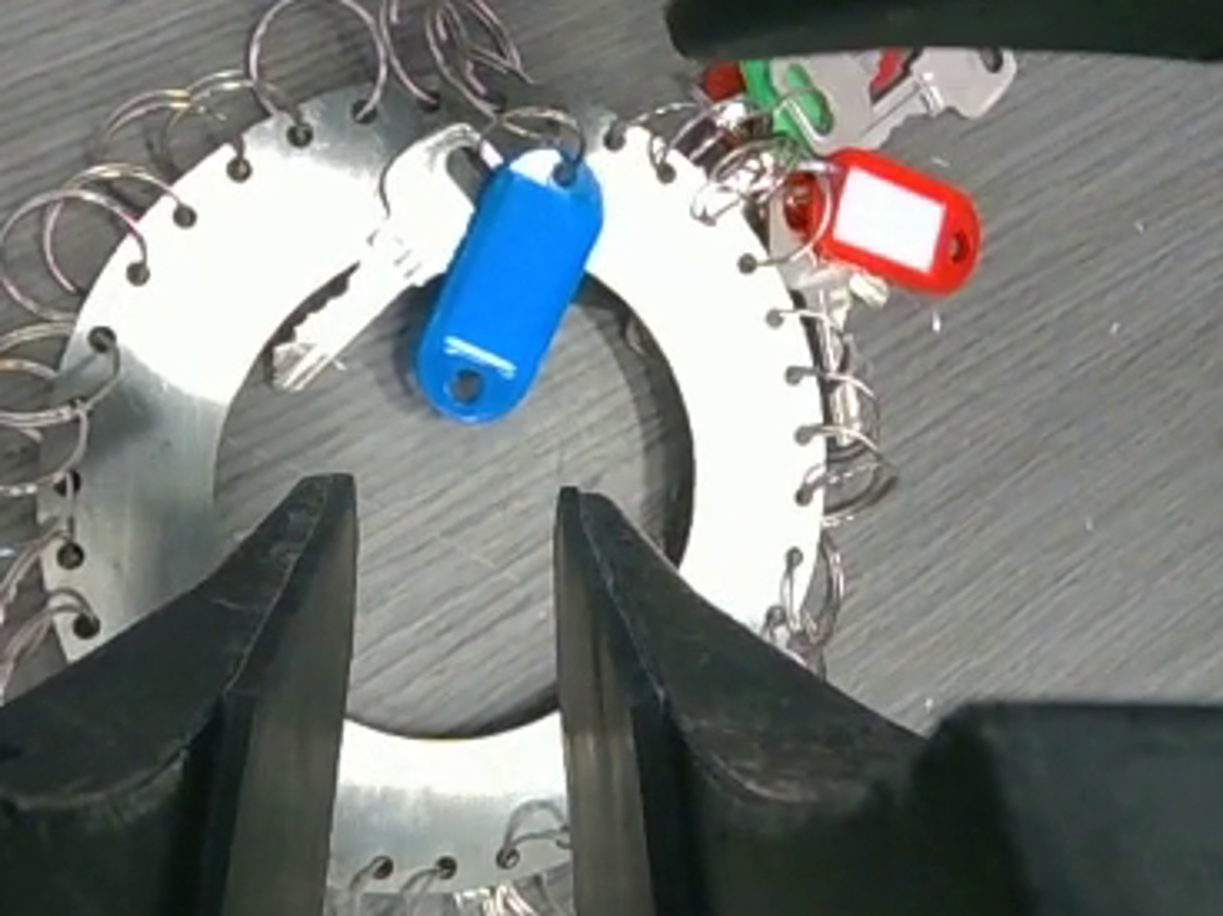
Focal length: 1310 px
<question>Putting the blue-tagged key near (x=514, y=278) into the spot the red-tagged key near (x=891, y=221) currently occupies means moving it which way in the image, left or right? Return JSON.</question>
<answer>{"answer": "right"}</answer>
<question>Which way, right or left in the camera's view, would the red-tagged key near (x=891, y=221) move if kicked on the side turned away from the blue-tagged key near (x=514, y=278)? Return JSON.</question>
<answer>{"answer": "left"}</answer>
